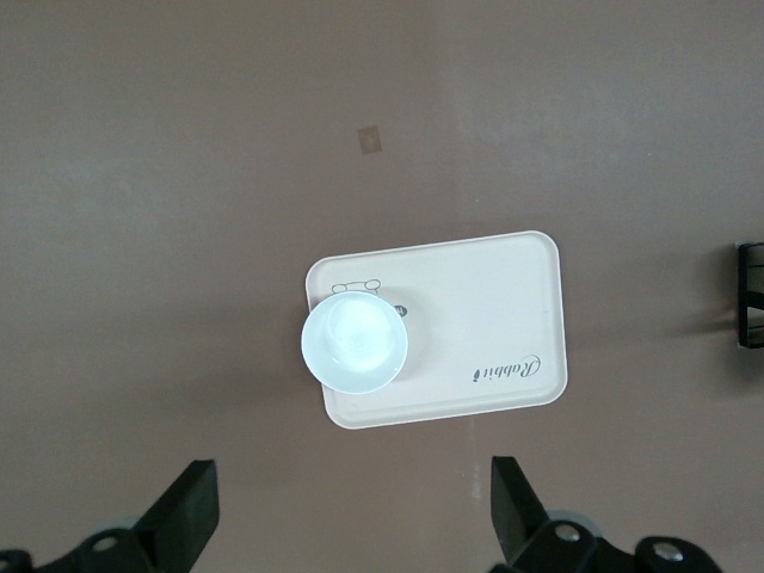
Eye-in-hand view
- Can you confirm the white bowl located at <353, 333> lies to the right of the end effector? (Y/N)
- N
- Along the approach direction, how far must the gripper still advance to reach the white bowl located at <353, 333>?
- 15.5 in
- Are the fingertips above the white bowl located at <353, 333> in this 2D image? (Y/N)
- N
